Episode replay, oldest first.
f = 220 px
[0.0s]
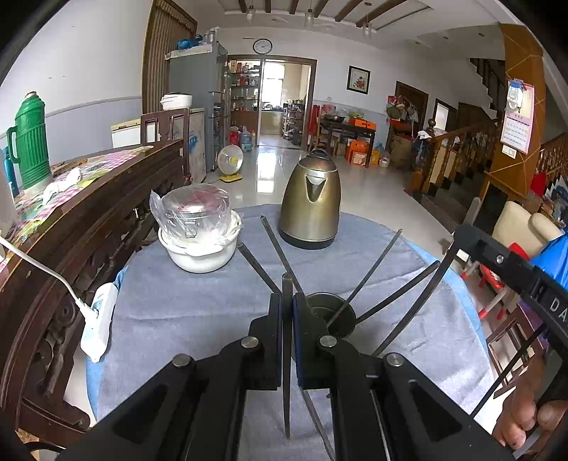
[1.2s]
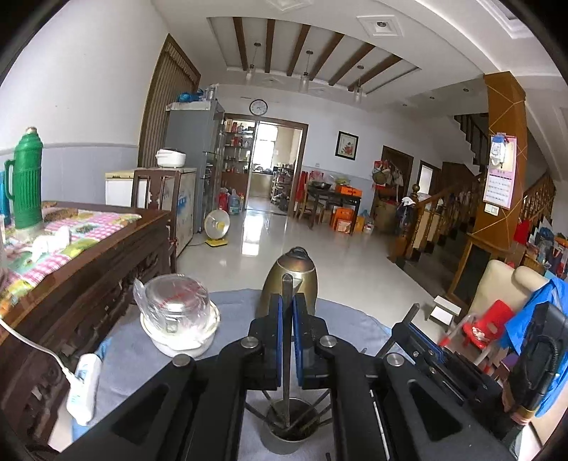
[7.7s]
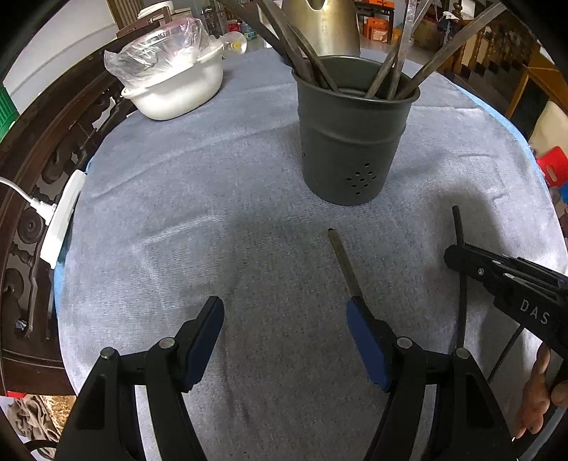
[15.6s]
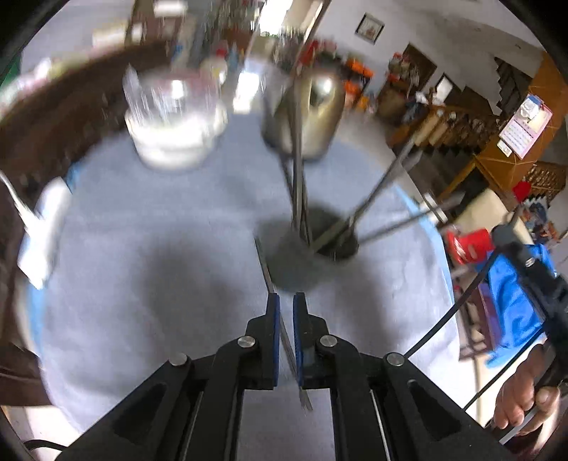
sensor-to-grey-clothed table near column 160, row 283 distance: 22.0 cm
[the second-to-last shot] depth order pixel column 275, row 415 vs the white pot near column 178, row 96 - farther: the white pot near column 178, row 96
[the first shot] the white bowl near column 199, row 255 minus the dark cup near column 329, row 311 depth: 7.7 cm
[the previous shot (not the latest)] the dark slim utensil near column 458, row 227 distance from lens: 14.5 cm
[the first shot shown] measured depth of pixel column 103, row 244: 35.4 cm
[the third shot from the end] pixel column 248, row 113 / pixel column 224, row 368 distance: 469.2 cm
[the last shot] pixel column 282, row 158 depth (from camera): 43.7 cm
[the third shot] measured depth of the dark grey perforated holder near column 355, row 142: 11.0 cm
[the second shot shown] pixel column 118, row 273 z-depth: 45.6 cm
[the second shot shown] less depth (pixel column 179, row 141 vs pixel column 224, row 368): pixel column 224, row 368
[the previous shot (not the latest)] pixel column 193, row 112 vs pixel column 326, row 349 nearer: pixel column 326, row 349
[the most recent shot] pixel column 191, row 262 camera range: 24.9 cm
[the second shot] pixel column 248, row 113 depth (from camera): 384.2 cm
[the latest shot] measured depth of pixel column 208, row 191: 32.1 cm
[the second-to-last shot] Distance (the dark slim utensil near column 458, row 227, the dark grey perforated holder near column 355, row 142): 12.6 cm
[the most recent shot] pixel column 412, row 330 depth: 30.4 cm
